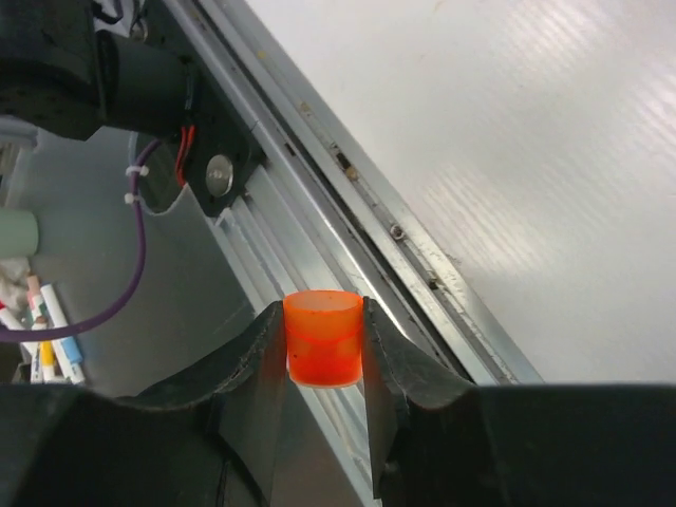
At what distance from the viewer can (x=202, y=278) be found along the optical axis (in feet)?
1.065

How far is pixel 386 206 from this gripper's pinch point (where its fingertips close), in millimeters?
90

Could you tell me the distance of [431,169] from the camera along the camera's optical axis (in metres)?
0.204

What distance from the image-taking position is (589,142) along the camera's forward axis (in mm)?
161

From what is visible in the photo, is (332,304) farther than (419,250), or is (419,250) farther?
(419,250)

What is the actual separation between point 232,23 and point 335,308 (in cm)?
25.9

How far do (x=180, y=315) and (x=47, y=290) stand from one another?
27.5 cm

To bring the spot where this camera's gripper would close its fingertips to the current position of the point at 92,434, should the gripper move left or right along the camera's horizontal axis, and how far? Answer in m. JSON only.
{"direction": "left", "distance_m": 0.016}

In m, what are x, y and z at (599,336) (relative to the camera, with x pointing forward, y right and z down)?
(0.162, 0.102, 0.031)

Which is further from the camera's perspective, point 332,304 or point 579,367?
point 579,367

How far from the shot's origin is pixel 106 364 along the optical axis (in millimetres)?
437

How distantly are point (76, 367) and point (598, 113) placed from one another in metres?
0.528

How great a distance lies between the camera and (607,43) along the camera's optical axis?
0.513 ft

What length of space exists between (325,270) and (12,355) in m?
0.561

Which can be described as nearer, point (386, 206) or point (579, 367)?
point (579, 367)

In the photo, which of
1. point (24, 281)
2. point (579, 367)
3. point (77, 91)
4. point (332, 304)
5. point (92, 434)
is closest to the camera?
point (92, 434)

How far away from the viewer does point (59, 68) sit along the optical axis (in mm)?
219

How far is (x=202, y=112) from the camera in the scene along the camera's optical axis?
0.991 ft

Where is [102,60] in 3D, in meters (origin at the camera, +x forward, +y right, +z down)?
(0.250, -0.143, -0.119)

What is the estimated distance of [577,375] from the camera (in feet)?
0.548

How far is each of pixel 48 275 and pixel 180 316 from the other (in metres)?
0.306

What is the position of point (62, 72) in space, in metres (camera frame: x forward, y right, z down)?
(0.222, -0.149, -0.099)

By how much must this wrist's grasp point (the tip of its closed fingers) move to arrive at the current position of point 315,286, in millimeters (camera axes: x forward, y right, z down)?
(104, -10, -1)

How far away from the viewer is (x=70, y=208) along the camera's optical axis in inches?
18.99

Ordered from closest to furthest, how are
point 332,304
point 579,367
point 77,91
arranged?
point 332,304, point 579,367, point 77,91

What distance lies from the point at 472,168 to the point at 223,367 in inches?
5.84

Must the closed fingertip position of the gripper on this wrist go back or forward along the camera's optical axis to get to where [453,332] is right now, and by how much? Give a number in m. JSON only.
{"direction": "forward", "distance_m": 0.050}
